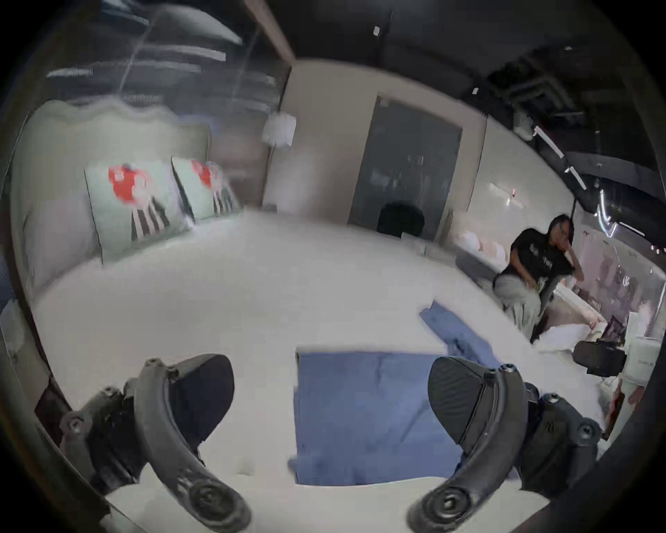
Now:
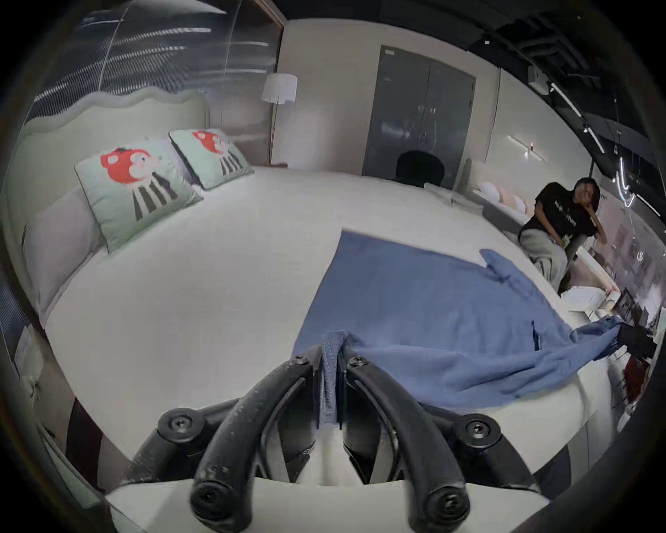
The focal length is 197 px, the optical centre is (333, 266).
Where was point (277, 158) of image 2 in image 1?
[269, 198]
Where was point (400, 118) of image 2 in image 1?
[388, 168]
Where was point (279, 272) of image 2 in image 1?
[244, 307]
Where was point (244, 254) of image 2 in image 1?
[218, 288]
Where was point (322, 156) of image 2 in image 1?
[311, 200]
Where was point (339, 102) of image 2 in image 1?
[332, 149]
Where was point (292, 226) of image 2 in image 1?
[264, 268]
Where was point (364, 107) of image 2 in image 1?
[355, 156]
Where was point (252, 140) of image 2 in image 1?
[247, 176]
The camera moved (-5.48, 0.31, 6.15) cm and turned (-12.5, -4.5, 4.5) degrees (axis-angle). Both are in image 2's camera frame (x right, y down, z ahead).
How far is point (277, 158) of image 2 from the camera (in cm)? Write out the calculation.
Same point in image 1: (269, 198)
Lens distortion: too large to triangulate
Estimated depth ≈ 256.4 cm
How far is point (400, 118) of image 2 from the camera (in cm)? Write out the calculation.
Same point in image 1: (388, 168)
Lens distortion: too large to triangulate
Estimated depth ≈ 211.7 cm
